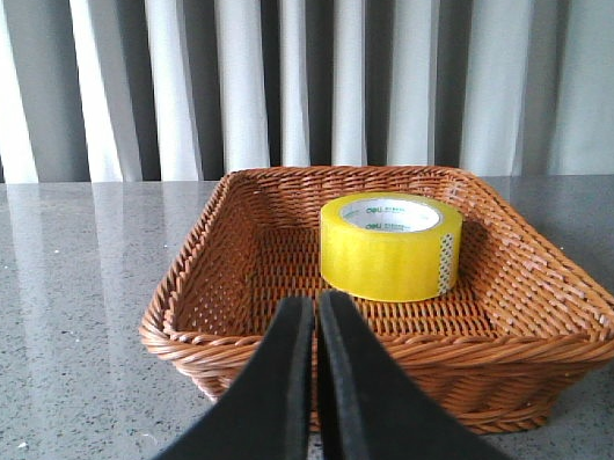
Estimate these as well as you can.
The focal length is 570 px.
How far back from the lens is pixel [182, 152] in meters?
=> 0.785 meters
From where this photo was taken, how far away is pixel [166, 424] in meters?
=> 0.319 meters
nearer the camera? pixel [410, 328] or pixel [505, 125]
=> pixel [410, 328]
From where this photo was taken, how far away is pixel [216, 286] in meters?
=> 0.381 meters
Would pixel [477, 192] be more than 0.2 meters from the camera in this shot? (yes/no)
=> yes
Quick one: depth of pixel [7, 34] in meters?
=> 0.715 meters
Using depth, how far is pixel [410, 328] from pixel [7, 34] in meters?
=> 0.636 meters
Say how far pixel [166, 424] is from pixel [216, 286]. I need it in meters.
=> 0.093 meters
